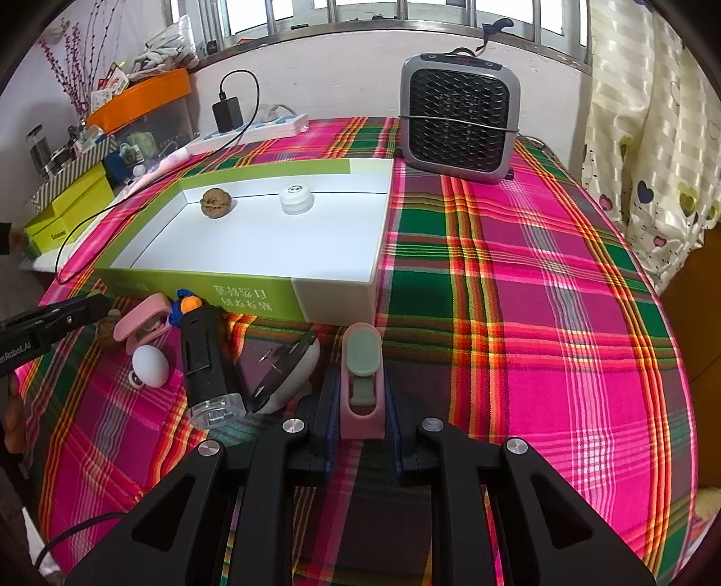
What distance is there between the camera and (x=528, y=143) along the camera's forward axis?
377 mm

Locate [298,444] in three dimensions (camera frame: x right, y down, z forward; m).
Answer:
(-0.018, 0.042, 0.073)

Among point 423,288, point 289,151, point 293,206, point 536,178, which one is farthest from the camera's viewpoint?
point 289,151

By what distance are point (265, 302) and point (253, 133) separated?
0.407 m

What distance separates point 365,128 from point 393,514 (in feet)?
1.588

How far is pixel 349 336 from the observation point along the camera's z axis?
119 mm

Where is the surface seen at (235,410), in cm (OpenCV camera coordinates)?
(-5.6, 5.0, 11.1)

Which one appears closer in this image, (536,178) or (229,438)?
(229,438)

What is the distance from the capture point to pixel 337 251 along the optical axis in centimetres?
18.7

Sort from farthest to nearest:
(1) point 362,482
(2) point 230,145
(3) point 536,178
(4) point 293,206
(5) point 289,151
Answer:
(2) point 230,145 → (5) point 289,151 → (3) point 536,178 → (4) point 293,206 → (1) point 362,482

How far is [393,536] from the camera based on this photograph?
8.2 centimetres

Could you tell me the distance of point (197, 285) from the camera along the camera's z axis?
0.141m

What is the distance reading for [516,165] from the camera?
11.59 inches

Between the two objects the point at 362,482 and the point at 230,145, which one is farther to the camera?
the point at 230,145

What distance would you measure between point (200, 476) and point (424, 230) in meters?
0.200

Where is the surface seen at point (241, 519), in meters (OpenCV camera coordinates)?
(-0.025, 0.047, 0.042)

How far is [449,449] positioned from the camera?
6.6 cm

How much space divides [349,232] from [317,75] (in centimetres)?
49.2

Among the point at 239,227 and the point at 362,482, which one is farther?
the point at 239,227

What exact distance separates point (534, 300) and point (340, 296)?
12.3cm

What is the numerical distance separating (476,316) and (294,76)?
24.02 inches

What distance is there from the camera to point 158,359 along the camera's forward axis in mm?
124

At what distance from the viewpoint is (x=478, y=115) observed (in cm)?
19.2
